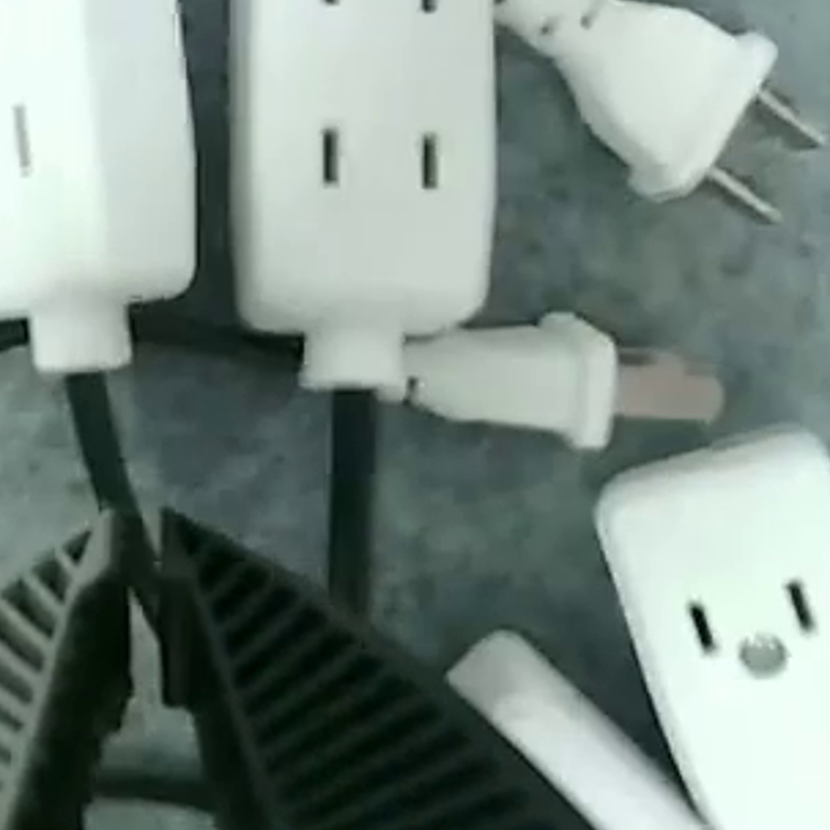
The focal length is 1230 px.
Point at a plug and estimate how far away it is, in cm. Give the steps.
Pixel: (661, 80)
Opposite edges: (619, 155), (674, 9)
Span in the image = √((674 − 619)² + (155 − 9)²) = 156 px
True span ≈ 2.0 cm
Distance from the camera = focal length × true span ÷ span in the image = 1230 × 2.0 ÷ 156 = 15.8 cm
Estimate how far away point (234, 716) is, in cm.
9.8
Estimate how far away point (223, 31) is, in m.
0.17
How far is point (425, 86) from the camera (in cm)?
14.8
